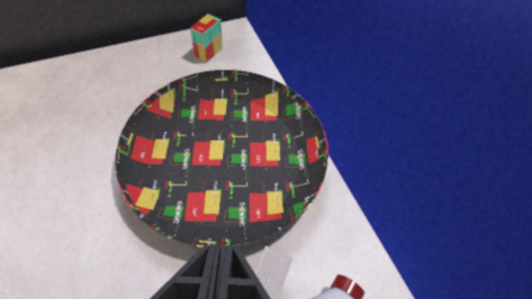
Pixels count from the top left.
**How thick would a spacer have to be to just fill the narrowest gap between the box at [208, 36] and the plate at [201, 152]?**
54 mm

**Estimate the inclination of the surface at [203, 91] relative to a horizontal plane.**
37 degrees

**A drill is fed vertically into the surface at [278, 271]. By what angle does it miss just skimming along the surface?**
90 degrees

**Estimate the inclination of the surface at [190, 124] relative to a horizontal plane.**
0 degrees

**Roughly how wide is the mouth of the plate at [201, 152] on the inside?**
260 mm

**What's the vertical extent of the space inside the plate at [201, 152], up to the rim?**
29 mm

